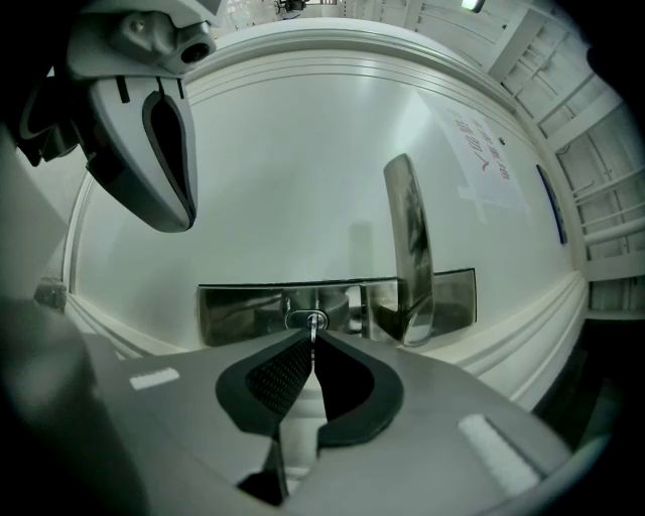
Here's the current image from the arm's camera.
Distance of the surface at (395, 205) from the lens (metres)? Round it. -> About 0.10 metres from the camera.
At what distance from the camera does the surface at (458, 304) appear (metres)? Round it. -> 0.13 metres, roughly.
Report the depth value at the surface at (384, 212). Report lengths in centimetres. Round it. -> The surface at (384, 212) sits about 16 centimetres away.
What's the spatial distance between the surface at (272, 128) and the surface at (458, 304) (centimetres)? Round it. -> Just about 34 centimetres.
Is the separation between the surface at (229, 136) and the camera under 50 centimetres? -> Yes.
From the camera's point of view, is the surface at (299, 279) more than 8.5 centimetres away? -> Yes.
